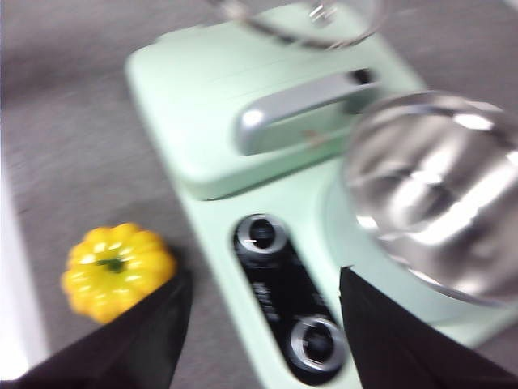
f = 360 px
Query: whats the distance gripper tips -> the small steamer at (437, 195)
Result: Approx. 21.9 centimetres
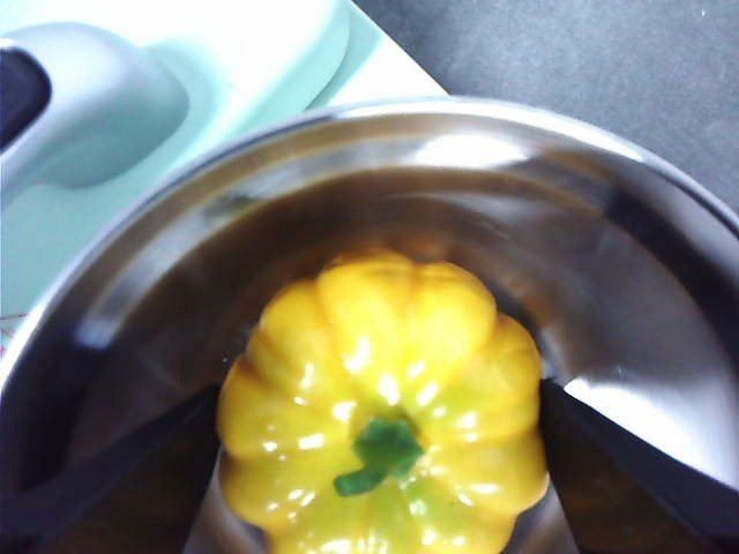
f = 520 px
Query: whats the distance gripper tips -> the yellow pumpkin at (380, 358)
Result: Approx. 2.7 centimetres
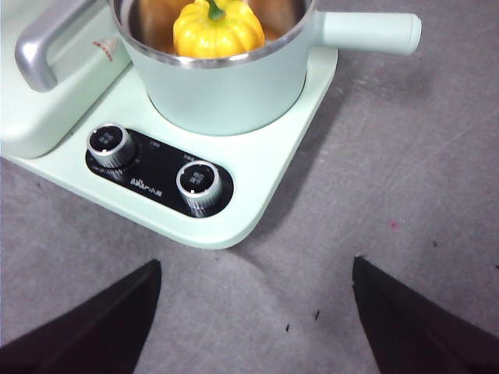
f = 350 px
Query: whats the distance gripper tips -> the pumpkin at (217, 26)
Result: Approx. 24.5 centimetres
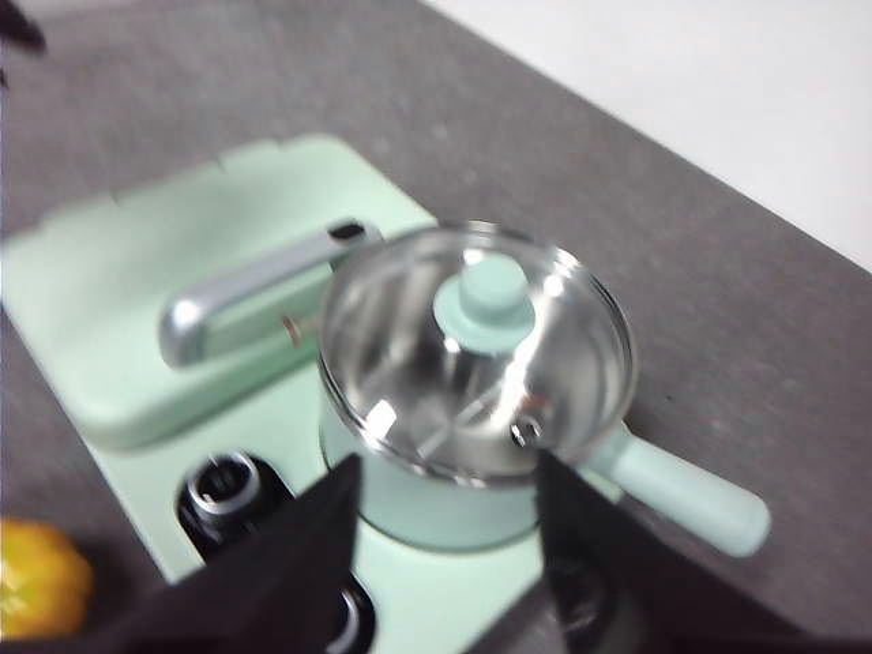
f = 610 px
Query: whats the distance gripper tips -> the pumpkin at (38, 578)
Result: Approx. 27.5 centimetres
